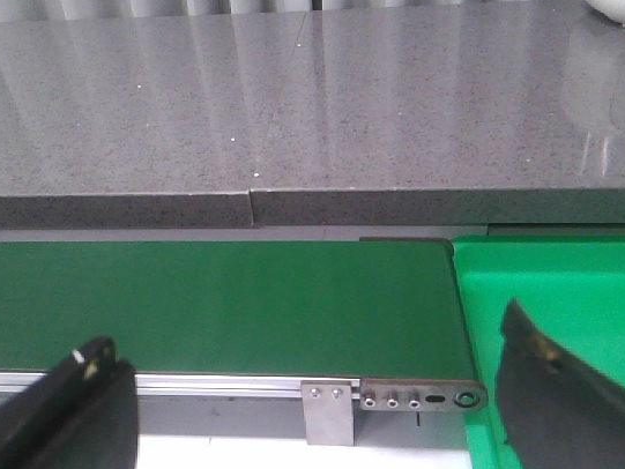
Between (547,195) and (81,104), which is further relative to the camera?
(81,104)

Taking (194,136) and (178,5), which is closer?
(194,136)

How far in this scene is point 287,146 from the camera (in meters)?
0.599

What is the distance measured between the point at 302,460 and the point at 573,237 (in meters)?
0.324

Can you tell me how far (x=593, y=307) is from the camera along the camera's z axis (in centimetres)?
51.4

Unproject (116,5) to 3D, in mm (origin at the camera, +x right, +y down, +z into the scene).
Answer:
(-383, -447, 1096)

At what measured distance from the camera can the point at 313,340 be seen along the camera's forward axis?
408 millimetres

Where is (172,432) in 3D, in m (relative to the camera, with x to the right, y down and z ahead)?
(-0.106, 0.149, 0.434)

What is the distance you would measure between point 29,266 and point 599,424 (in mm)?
498

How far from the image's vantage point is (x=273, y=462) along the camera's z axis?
41.1 centimetres

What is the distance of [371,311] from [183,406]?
167 mm

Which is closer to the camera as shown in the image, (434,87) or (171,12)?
(434,87)

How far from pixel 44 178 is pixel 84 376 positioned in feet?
1.748

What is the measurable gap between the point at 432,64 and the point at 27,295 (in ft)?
1.887

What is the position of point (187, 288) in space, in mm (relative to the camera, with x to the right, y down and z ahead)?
(-100, 43, 458)

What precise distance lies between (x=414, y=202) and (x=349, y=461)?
231 mm

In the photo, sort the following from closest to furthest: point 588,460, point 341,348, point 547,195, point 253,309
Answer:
1. point 588,460
2. point 341,348
3. point 253,309
4. point 547,195

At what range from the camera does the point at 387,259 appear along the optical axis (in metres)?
0.474

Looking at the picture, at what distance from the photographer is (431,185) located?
51.9cm

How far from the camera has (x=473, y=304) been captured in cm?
52.6

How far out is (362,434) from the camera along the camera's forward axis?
0.425 meters

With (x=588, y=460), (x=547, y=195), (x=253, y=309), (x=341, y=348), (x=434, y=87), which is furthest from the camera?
(x=434, y=87)

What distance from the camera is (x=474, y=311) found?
519mm
